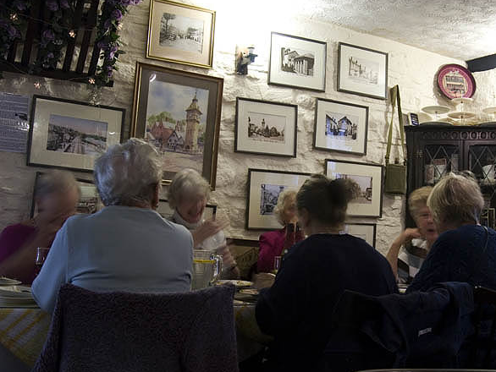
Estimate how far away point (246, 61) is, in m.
4.461
